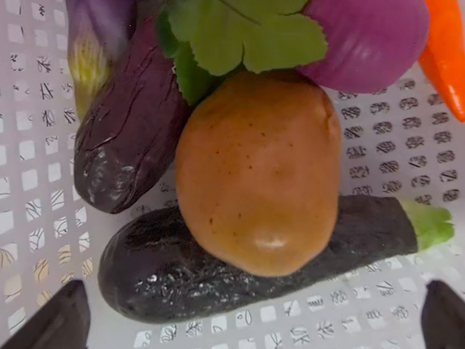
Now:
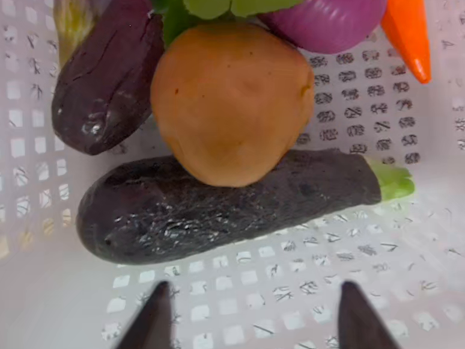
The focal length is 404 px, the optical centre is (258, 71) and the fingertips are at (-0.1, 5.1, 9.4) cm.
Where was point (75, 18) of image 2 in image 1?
[89, 65]
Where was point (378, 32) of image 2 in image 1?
[414, 67]
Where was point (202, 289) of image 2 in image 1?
[223, 341]
